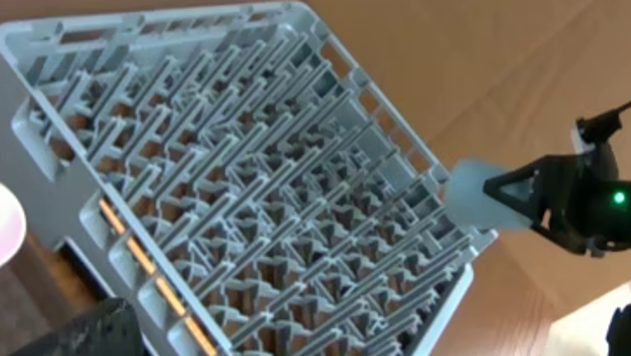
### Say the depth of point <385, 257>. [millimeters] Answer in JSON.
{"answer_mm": 738}

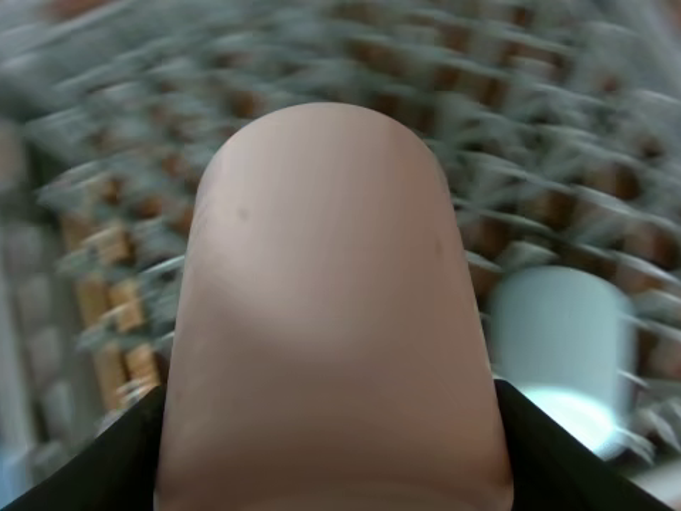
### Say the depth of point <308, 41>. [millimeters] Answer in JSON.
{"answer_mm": 385}

